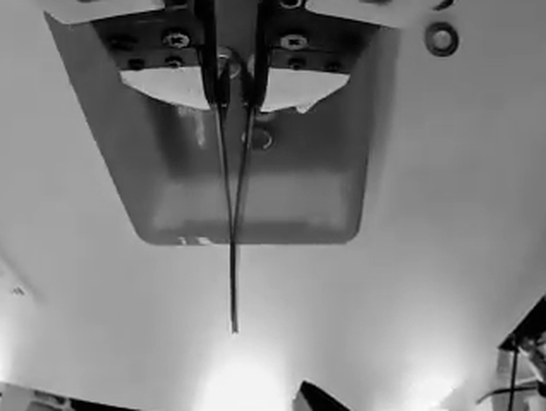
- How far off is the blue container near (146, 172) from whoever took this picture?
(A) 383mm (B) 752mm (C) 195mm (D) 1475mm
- (C) 195mm
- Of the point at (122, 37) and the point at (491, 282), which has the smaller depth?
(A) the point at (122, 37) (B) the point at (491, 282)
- (A) the point at (122, 37)
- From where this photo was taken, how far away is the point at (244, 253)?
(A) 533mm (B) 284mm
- (B) 284mm
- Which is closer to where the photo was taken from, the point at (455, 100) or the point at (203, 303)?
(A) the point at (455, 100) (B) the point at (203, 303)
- (A) the point at (455, 100)
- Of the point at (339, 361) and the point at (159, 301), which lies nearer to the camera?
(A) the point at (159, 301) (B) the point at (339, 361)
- (A) the point at (159, 301)
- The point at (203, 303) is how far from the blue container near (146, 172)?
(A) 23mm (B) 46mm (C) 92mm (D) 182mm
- (D) 182mm
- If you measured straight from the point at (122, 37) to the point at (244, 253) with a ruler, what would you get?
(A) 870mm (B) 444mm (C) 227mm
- (C) 227mm
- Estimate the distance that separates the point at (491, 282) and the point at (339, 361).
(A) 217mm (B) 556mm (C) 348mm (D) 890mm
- (A) 217mm
